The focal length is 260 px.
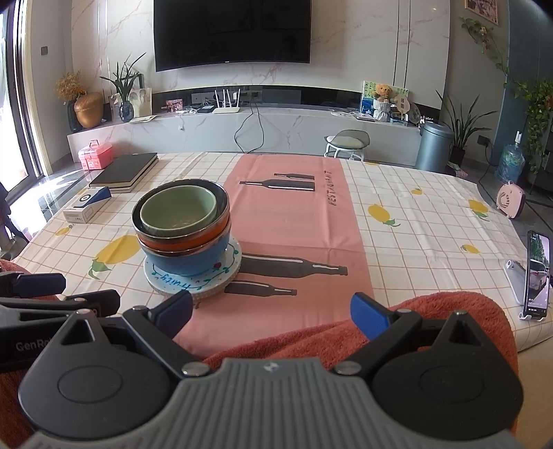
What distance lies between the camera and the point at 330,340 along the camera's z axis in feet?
0.682

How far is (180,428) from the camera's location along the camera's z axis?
3.5cm

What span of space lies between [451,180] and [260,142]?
55.22 inches

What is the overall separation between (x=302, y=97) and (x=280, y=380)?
209.1 centimetres

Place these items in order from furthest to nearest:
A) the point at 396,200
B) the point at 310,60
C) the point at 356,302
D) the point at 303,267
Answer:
1. the point at 310,60
2. the point at 396,200
3. the point at 303,267
4. the point at 356,302

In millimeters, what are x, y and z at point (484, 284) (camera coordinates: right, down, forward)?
(377, 92, 341)

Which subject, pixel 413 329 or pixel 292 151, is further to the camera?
pixel 292 151

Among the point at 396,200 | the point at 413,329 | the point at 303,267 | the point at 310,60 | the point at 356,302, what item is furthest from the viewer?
the point at 310,60

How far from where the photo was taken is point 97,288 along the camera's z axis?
1.090 ft

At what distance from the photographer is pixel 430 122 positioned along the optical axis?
1.611 m

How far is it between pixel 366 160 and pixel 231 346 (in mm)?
1831

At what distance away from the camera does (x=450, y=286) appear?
1.127ft

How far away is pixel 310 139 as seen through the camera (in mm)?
1768

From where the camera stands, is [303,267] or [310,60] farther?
[310,60]

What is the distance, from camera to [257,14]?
4.369ft

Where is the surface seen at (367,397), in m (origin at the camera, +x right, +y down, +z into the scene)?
(0.020, 0.035, 0.044)

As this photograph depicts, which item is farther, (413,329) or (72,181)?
(72,181)

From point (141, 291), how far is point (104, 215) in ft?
0.899

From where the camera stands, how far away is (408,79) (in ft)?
5.186

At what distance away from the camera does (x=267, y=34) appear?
4.695 ft

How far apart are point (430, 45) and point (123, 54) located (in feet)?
8.359

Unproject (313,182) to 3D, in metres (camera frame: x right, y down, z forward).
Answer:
(0.097, -0.119, 0.607)

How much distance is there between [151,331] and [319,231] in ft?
1.314
